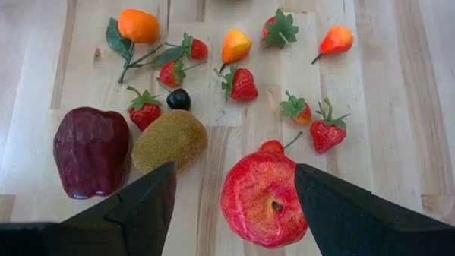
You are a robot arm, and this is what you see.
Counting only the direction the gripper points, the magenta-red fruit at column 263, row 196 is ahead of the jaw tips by 60mm.
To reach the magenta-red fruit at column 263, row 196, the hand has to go right.
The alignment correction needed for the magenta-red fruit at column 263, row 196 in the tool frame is 27mm right and 54mm down.
